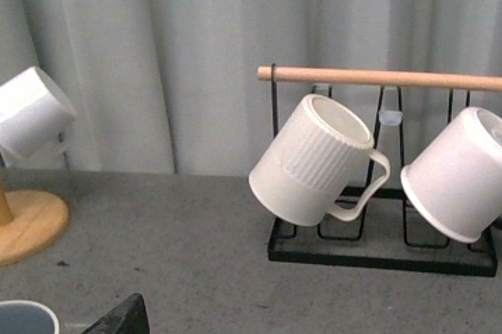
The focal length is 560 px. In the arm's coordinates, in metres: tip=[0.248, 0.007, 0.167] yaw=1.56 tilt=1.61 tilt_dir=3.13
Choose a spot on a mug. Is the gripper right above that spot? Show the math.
Mug: at (323, 143)
Going straight down, the gripper lands: below the image
Offset right in the image ≈ -0.011 m
Offset up in the image ≈ 0.354 m
Image right, in the arm's axes = (cos(yaw), sin(yaw)) = (cos(1.56), sin(1.56)) = (0.011, 1.000)
Image up, in the arm's axes = (-sin(yaw), cos(yaw)) = (-1.000, 0.011)
Move = offset right * image right + offset up * image up = -0.011 * (0.011, 1.000) + 0.354 * (-1.000, 0.011) = (-0.354, -0.007) m
Target = tip + move = (0.248, 0.007) + (-0.354, -0.007) = (-0.106, 0.000) m
Distance to move = sqrt((-0.354)^2 + (-0.007)^2) = 0.354 m
Lined up (within 0.02 m)? 0.354 >= 0.02, so no
